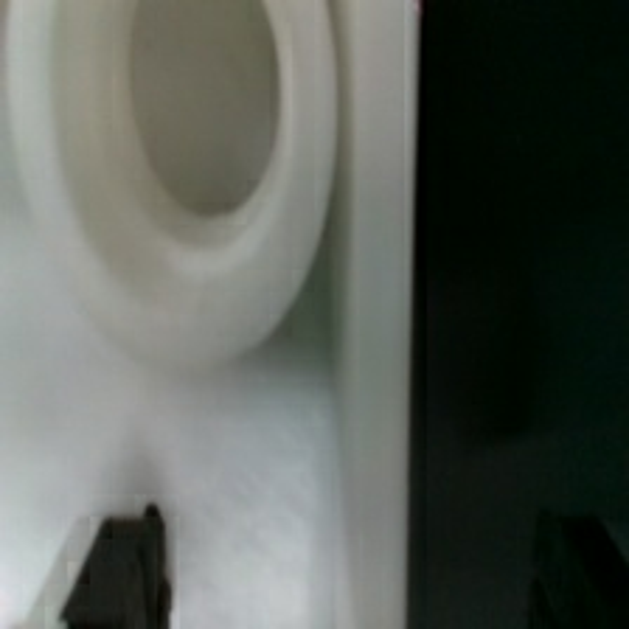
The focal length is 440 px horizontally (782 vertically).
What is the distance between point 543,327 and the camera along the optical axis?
97 millimetres

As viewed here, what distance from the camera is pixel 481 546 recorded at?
106 mm

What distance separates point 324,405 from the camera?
0.093m

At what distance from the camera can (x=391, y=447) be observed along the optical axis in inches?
3.27

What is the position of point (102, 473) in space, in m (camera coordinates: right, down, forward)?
(-0.044, 0.019, 0.091)

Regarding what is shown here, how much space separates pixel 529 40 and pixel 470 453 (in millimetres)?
50

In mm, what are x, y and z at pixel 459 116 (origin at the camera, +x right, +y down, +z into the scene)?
(28, -21, 87)

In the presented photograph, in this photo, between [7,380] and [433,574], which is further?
[433,574]

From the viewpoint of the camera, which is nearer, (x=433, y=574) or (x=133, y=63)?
(x=133, y=63)

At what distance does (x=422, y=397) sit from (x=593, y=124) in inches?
1.84

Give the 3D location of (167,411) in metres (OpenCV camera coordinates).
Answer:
(-0.031, 0.012, 0.090)

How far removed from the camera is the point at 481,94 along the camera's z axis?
0.286ft

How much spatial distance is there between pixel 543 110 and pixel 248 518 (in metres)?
0.077

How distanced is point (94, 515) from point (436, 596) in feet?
0.255

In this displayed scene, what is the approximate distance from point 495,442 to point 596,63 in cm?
4.9

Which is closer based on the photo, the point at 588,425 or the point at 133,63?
the point at 133,63

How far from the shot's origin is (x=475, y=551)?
10.6 cm

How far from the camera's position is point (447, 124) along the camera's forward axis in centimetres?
8.8

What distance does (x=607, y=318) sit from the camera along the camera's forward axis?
99 mm

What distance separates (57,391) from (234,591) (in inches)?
1.71

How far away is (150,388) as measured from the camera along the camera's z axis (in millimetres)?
89
